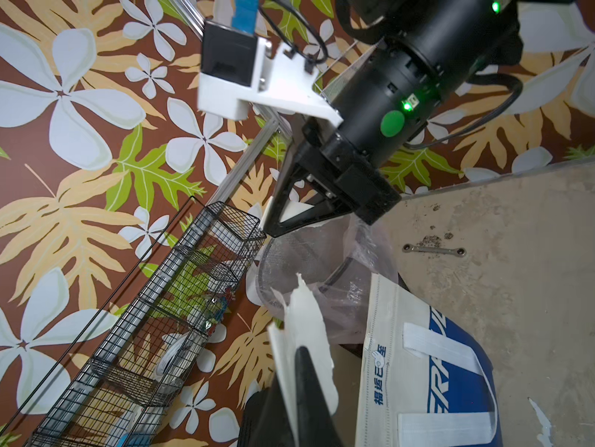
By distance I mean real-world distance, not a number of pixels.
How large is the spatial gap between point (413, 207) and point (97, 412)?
0.82m

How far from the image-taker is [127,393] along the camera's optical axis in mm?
480

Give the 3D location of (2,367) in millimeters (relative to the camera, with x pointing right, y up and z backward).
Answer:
(-459, -210, -384)

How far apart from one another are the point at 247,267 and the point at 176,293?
0.621 feet

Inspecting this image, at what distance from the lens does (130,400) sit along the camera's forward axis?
1.599ft

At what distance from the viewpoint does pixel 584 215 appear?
442 millimetres

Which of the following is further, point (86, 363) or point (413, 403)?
point (86, 363)

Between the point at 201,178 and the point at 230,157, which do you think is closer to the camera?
the point at 201,178

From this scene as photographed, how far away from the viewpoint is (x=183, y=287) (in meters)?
0.57

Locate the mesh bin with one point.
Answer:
(286, 253)

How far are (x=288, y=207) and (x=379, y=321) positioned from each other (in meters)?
0.16

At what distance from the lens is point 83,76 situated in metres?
0.49

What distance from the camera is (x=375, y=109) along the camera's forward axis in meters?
0.15

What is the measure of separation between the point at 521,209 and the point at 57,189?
0.89 metres

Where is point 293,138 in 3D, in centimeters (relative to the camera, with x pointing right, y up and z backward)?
(-0.3, 6.0, -18.8)

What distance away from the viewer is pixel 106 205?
0.49 meters

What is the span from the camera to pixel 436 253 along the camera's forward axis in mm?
579
